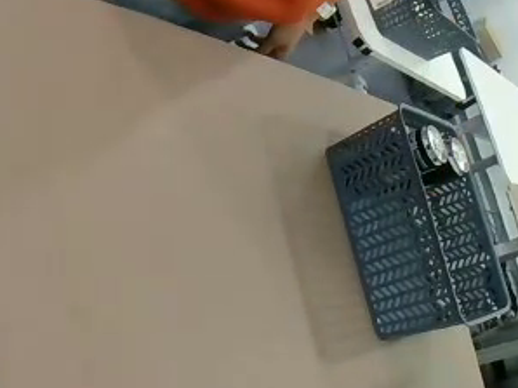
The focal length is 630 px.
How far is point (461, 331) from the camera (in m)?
1.08
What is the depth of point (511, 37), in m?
4.09
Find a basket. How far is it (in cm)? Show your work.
Position in the image: (430, 270)
Edges: (385, 116), (445, 325)
Size in pixels = sqrt((445 - 385)**2 + (325 - 116)**2) = 217 px
Real size ~ 27.6 cm
Distance = focal length * real size / size in pixels = 630 * 27.6 / 217 = 80.1 cm
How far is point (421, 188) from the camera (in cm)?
76.5
